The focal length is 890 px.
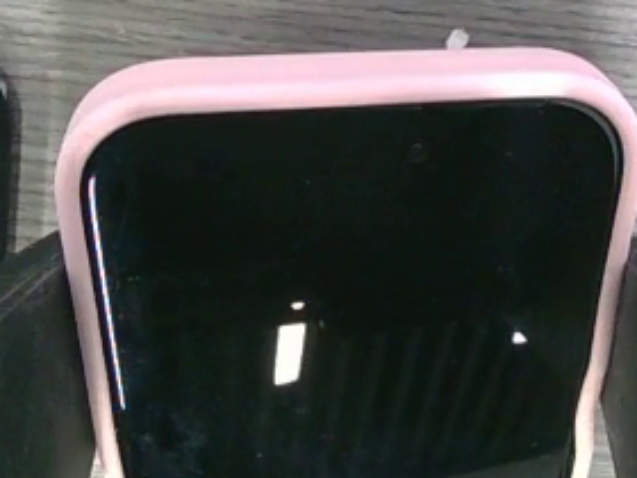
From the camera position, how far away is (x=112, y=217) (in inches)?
4.45

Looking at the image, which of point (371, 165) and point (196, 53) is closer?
point (371, 165)

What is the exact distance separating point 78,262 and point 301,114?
0.035m

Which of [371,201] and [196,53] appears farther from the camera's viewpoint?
[196,53]

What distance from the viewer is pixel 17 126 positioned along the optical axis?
0.161 metres

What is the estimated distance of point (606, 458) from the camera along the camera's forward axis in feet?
0.559

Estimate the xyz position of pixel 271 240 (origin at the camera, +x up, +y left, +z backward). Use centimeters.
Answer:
(0.0, 0.6, -11.5)

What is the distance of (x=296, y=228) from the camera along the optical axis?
0.115m

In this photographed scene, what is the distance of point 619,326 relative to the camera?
0.129 metres

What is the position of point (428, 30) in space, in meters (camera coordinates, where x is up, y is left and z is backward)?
(0.034, -0.018, -0.144)

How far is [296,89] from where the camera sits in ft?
0.348

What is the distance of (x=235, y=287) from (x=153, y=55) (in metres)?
0.054

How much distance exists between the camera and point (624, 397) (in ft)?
0.420

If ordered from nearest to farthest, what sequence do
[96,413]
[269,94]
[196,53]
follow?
[269,94] < [96,413] < [196,53]

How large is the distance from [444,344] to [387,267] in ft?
0.050

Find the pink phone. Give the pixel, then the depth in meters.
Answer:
[349,278], 0.119 meters

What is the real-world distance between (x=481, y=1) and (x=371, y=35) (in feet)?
0.062

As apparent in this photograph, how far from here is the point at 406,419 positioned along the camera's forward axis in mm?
131
